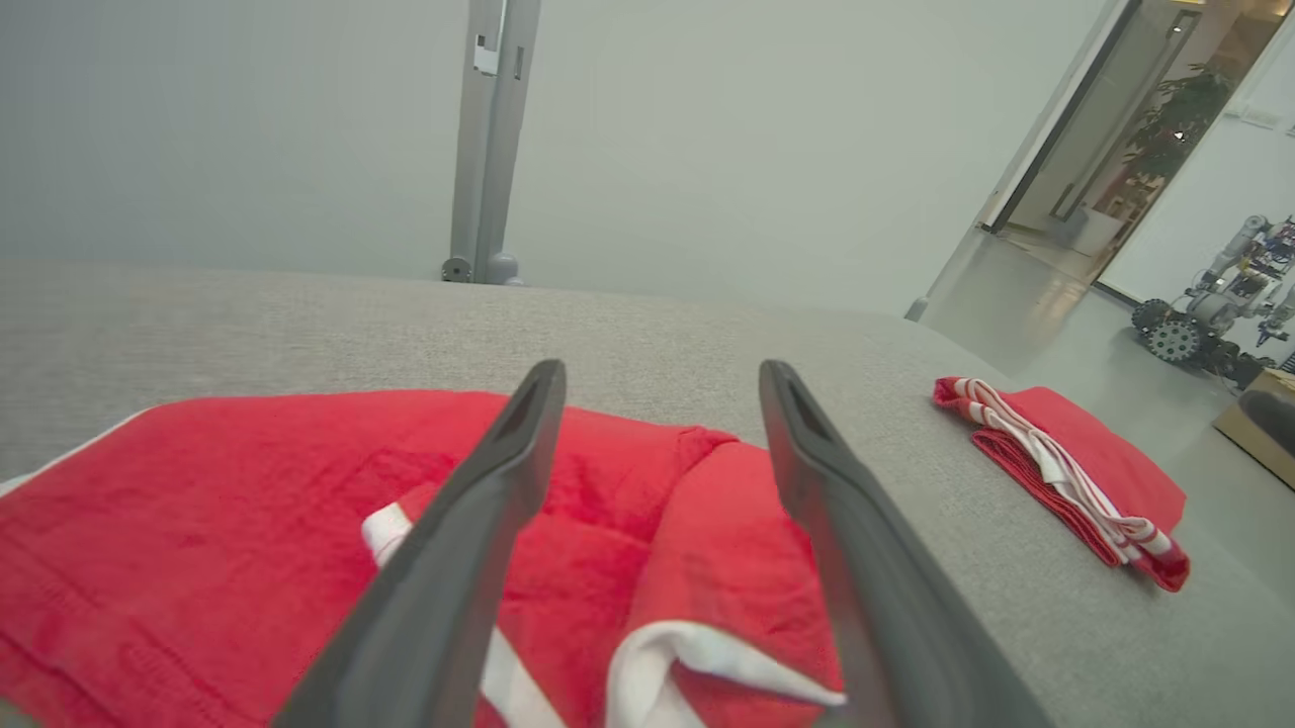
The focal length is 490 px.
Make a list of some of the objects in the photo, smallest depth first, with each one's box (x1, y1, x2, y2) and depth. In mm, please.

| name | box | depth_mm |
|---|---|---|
| red cloth | [0, 391, 841, 726] | 149 |
| red cloth | [933, 377, 1190, 592] | 337 |

